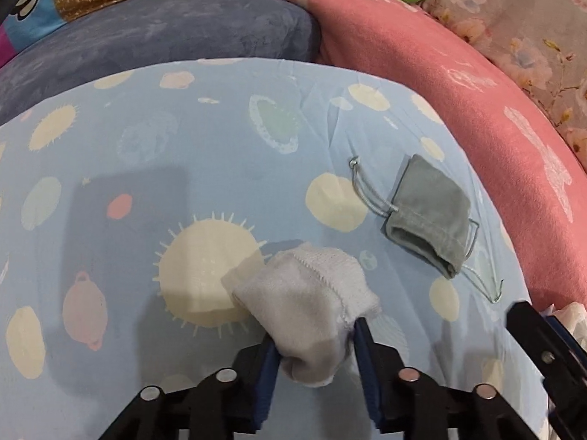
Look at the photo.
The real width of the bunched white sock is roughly 5.1 cm.
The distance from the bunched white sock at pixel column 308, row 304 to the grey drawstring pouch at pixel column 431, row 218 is 12.5 cm.
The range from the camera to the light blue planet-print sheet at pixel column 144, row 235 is 12.9 cm.
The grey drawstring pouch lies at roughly 18.3 cm from the camera.
